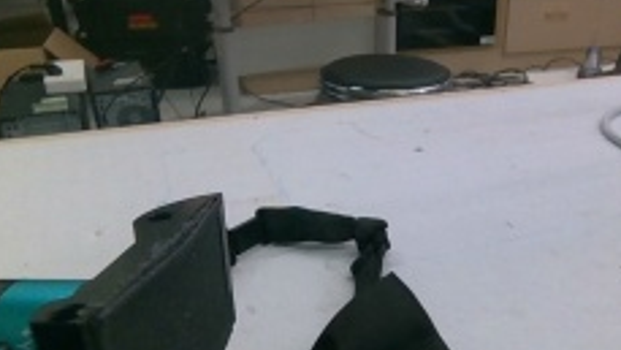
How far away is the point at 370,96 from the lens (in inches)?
51.08

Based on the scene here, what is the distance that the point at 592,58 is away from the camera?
2.650 metres

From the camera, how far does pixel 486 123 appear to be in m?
0.397

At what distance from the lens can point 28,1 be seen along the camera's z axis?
2722 mm

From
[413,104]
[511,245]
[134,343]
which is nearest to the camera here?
[134,343]

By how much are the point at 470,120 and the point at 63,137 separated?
26.3 centimetres

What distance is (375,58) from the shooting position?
1.510 metres

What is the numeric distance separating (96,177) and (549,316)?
0.810ft

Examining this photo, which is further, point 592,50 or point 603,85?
point 592,50

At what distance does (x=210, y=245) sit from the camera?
0.095 m

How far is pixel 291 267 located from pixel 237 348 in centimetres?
5.1

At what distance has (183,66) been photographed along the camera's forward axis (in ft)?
8.833

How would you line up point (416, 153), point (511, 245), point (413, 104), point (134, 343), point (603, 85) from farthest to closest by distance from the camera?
1. point (603, 85)
2. point (413, 104)
3. point (416, 153)
4. point (511, 245)
5. point (134, 343)

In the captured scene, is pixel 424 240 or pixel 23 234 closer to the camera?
pixel 424 240

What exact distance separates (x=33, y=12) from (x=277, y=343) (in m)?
2.817

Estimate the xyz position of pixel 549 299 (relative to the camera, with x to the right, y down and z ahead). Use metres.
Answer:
(0.091, 0.048, 0.212)

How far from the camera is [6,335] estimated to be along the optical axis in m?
0.080

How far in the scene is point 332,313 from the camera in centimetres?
21.5

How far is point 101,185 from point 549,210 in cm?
23.1

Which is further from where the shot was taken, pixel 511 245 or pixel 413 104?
pixel 413 104

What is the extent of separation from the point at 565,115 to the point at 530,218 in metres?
0.170

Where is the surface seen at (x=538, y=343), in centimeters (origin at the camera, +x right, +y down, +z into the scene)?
(7.8, 5.8, 19.1)

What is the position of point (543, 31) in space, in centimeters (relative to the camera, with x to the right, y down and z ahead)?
(118.8, -73.7, 287.8)
